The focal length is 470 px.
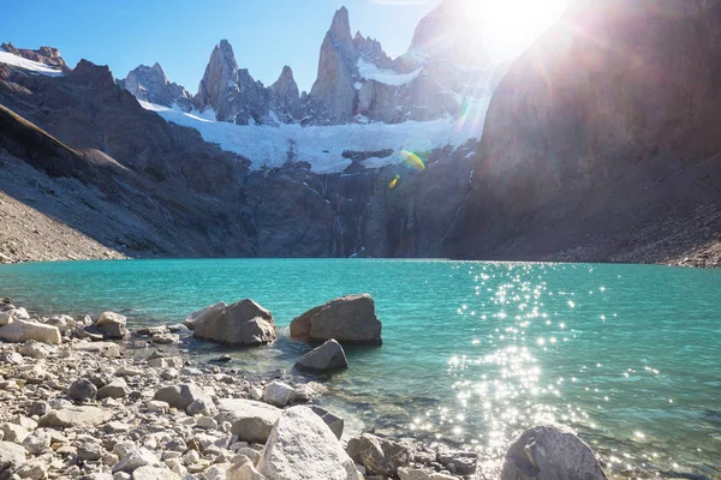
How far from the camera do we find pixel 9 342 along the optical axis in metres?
15.6

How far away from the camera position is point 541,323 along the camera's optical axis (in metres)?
21.9

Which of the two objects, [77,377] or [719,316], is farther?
[719,316]

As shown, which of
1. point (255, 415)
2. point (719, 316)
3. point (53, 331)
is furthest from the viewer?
point (719, 316)

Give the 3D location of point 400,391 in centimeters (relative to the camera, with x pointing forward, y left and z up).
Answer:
(1192, -101, -382)

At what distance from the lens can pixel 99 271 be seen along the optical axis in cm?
5850

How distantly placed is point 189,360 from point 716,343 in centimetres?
1804

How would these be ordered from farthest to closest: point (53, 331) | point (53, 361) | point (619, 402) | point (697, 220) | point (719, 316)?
1. point (697, 220)
2. point (719, 316)
3. point (53, 331)
4. point (53, 361)
5. point (619, 402)

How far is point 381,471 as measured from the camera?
24.8 feet

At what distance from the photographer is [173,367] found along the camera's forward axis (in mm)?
13945

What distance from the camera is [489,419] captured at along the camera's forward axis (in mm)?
9852

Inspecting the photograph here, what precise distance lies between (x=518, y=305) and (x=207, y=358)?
19.3m

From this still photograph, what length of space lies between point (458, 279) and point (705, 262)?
32940mm

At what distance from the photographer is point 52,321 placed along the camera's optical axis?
19531 mm

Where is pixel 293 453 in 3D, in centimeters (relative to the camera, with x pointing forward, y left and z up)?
(584, 82, -262)

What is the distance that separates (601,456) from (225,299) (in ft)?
89.3

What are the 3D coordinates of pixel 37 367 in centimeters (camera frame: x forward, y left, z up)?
(1161, 789, -313)

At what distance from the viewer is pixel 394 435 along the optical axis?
9203mm

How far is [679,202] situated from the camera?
78.2 metres

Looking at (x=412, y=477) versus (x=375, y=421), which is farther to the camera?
(x=375, y=421)

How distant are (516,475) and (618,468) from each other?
214cm

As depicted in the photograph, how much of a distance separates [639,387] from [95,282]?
146 feet

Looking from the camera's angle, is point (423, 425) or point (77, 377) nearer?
point (423, 425)
